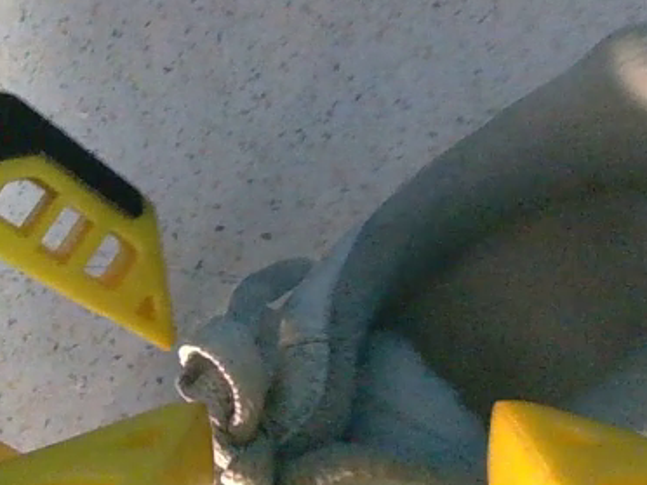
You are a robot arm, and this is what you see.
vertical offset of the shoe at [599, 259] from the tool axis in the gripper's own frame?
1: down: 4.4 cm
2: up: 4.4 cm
1
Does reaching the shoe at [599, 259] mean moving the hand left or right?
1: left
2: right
2
